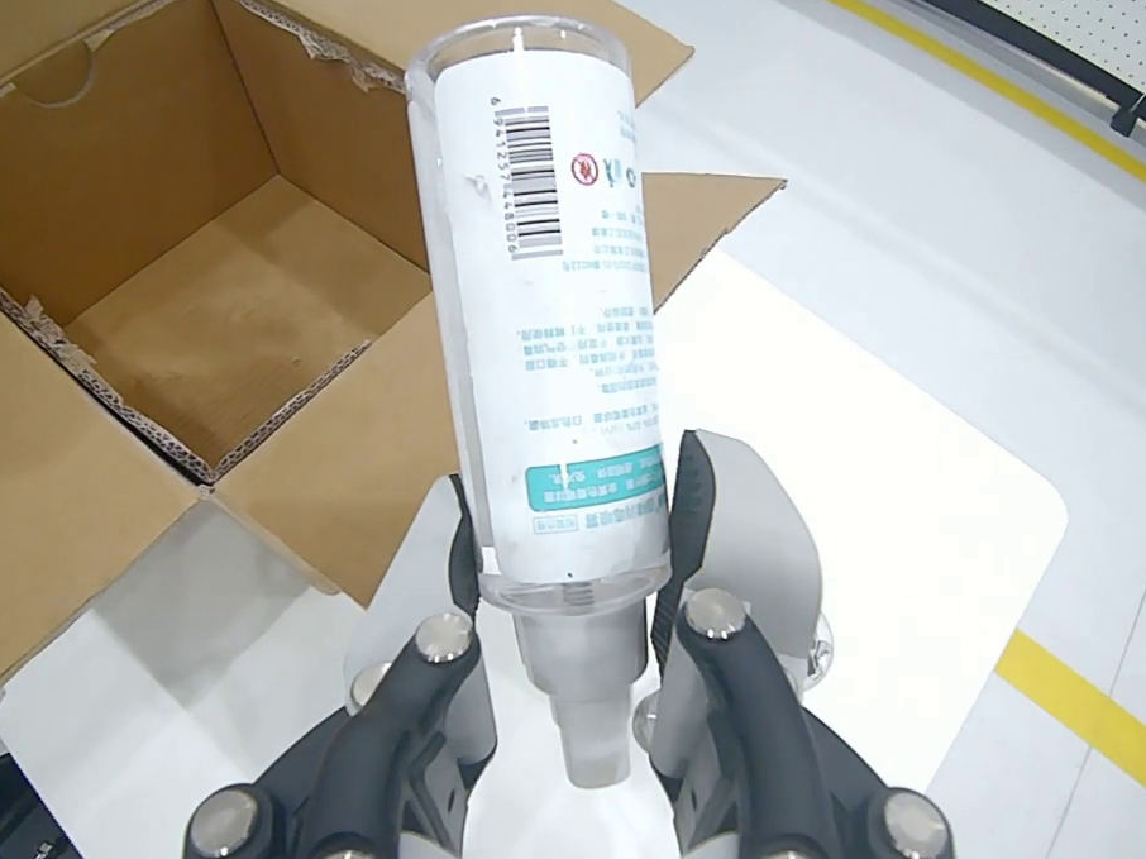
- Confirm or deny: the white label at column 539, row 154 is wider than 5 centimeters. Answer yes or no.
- No
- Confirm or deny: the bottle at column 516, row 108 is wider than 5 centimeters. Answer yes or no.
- No
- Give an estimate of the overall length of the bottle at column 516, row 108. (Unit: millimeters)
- About 137 millimeters, I think.
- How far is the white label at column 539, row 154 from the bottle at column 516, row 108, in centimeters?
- Roughly 0.8 centimeters in a straight line.
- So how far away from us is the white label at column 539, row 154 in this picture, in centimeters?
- 9.4 centimeters, roughly.
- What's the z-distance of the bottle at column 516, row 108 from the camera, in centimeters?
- About 9.3 centimeters from the camera.
